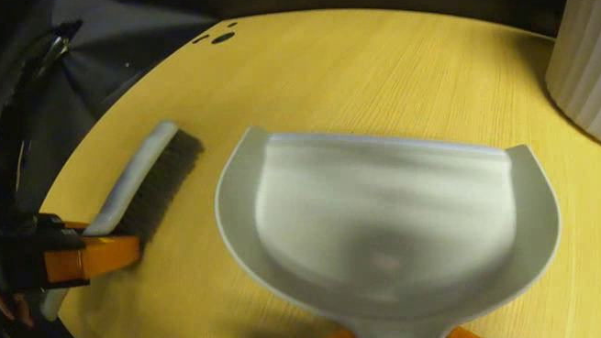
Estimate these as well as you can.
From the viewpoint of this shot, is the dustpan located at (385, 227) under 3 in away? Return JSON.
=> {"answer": false}
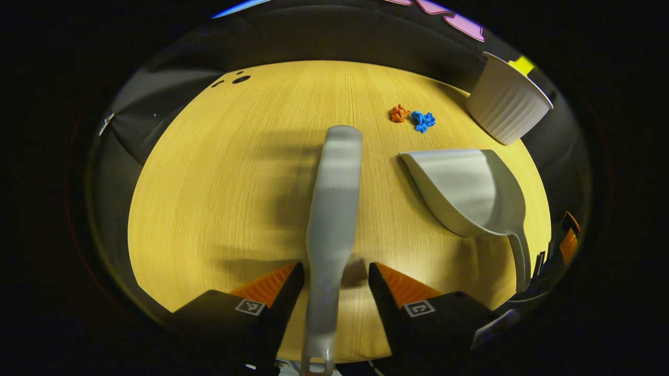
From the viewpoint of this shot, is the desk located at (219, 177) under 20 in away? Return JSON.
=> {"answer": true}
